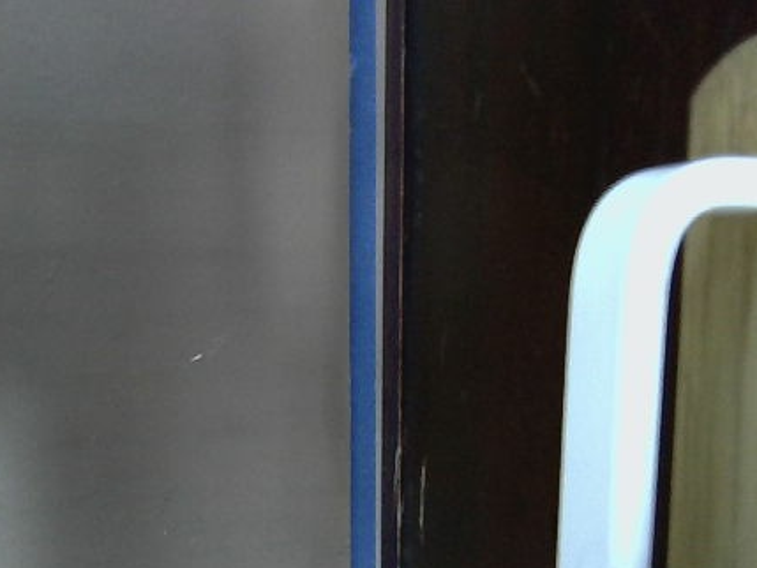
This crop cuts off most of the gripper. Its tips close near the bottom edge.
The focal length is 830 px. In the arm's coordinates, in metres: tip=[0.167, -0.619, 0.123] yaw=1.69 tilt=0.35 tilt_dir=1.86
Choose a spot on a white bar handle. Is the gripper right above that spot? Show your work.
White bar handle: pixel (637, 224)
Where the gripper would land: (194, 428)
Gap right in the image ~ 0.037 m
Gap up in the image ~ 0.063 m
Image right, in the arm's axes = (cos(yaw), sin(yaw)) = (cos(1.69), sin(1.69)) = (-0.119, 0.993)
Image up, in the arm's axes = (-sin(yaw), cos(yaw)) = (-0.993, -0.119)
Move = gap right * image right + gap up * image up = 0.037 * (-0.119, 0.993) + 0.063 * (-0.993, -0.119) = (-0.067, 0.029) m
Goal = tip + move = (0.167, -0.619) + (-0.067, 0.029) = (0.100, -0.590) m
Distance to move = sqrt((-0.067)**2 + 0.029**2) = 0.073 m
Lined up (within 0.02 m)? 0.073 >= 0.02, so no
